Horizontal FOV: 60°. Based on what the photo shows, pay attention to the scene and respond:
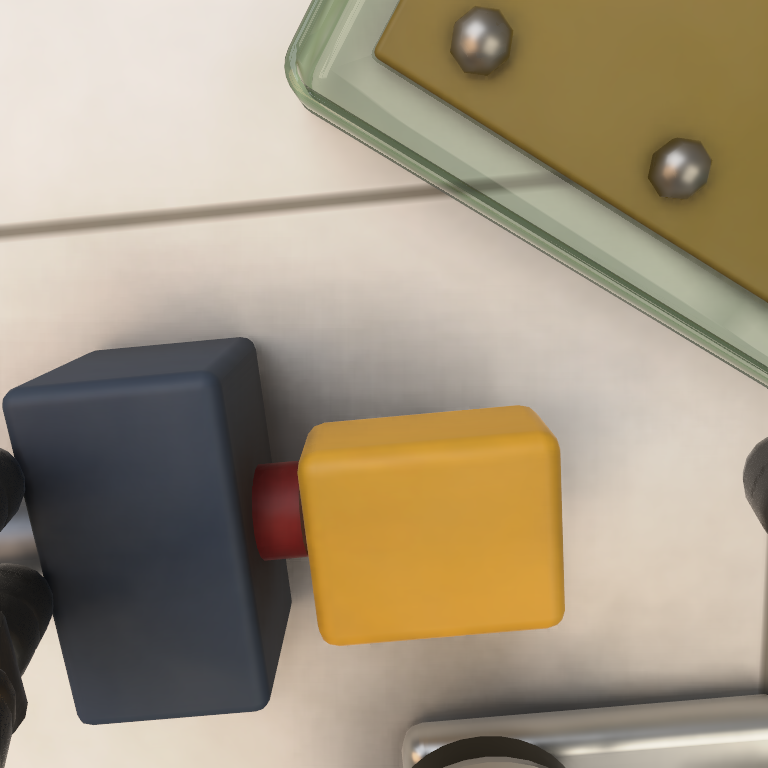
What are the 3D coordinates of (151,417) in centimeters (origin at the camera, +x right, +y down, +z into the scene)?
(-5.2, 0.7, 14.7)

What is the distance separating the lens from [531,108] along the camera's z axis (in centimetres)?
17.3

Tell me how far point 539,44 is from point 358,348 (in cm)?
9.3

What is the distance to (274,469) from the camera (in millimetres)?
175

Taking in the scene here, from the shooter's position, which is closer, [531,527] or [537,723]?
[531,527]

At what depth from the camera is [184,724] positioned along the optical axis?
0.226m

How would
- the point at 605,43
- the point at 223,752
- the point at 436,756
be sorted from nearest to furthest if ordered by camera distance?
1. the point at 605,43
2. the point at 436,756
3. the point at 223,752

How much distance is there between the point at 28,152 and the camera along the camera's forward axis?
0.593ft

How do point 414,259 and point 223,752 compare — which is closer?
point 414,259

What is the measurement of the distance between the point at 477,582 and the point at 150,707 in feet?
0.291

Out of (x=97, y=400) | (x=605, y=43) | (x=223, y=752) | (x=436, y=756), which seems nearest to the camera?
(x=97, y=400)

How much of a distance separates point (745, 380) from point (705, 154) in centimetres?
6.9

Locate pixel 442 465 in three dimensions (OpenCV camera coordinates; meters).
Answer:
(0.013, 0.018, 0.145)

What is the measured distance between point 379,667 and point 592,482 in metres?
0.094

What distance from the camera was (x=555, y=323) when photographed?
0.193 m

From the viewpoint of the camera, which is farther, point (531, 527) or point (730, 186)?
point (730, 186)

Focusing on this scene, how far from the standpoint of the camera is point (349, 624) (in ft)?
0.508

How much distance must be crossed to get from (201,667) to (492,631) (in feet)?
0.236

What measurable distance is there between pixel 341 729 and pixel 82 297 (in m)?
0.165

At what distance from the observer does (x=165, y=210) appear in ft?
0.606

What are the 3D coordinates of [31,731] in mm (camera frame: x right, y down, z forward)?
(-121, 119, 227)

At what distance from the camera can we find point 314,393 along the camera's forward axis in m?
0.198

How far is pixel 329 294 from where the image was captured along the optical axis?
0.191m
